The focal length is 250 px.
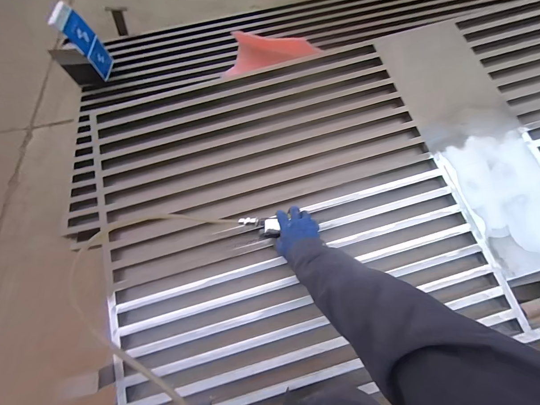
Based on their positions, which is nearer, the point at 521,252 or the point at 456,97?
the point at 521,252

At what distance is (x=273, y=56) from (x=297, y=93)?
0.15 m

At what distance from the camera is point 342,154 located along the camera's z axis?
0.89 metres

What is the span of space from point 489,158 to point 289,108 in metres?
0.64

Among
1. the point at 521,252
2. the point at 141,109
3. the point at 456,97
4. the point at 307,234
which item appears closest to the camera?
the point at 307,234

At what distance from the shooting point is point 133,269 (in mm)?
695

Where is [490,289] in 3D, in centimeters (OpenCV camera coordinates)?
(55.8, 22.2, 65.5)

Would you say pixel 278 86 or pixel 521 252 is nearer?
pixel 521 252

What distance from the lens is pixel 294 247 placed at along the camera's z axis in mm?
566

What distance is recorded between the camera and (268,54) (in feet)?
2.87

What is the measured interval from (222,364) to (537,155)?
105.1 centimetres

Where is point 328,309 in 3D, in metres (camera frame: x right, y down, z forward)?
(0.104, 0.191, 0.452)

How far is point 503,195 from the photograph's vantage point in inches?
27.55

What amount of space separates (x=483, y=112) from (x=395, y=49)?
0.33m

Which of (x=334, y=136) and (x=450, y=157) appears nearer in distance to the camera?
(x=450, y=157)

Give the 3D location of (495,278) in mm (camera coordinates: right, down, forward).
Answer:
(573, 193, 657)

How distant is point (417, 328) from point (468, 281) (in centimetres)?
47.1

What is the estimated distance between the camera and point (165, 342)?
2.011 ft

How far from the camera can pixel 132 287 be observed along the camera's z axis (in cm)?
67.3

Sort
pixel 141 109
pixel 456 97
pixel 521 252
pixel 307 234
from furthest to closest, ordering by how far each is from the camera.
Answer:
pixel 141 109 > pixel 456 97 > pixel 521 252 > pixel 307 234

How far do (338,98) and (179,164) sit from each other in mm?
616

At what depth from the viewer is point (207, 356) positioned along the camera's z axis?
62.6 cm

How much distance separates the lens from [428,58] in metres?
0.80
